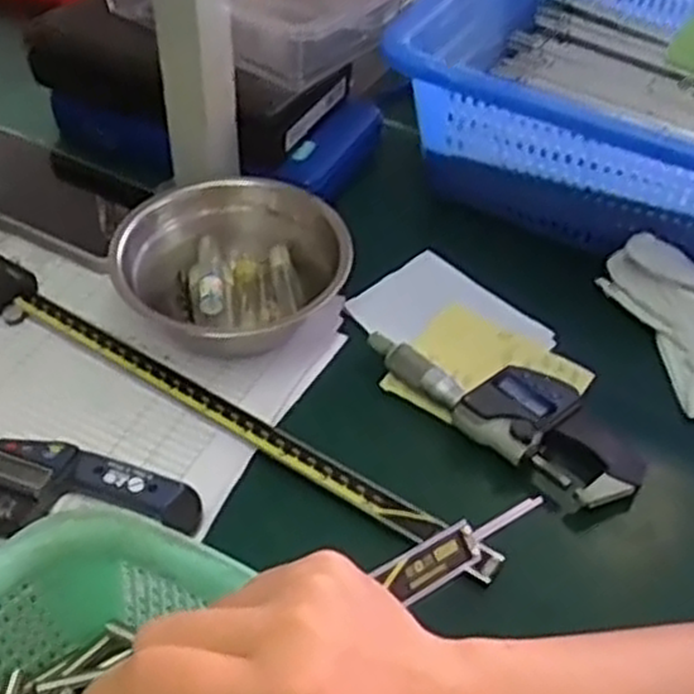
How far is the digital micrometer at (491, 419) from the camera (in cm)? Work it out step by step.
Endpoints: (371, 334), (630, 498)
Actual span ≈ 16.3 cm
Span in pixels = √((630 - 371)² + (498 - 334)²) = 307 px
Focal length ≈ 890 px
Distance from the camera = focal length × actual span / span in pixels = 890 × 16.3 / 307 = 47.3 cm
